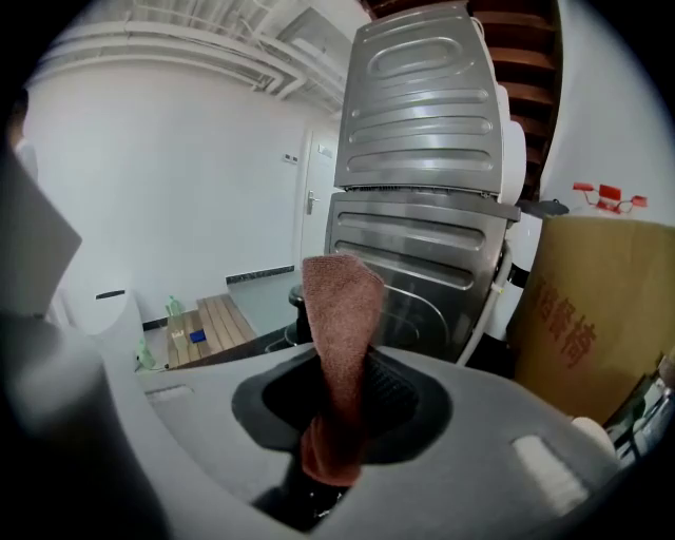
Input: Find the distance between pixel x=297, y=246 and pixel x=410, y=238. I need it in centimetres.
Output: My estimate is 201.0cm.
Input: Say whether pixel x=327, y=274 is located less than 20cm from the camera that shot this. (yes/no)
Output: Yes
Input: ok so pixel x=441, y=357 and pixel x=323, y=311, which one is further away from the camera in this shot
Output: The farther one is pixel x=441, y=357.
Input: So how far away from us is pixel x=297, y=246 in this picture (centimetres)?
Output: Roughly 222.0cm.
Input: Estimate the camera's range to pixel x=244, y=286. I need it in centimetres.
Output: Somewhere near 164.7cm.
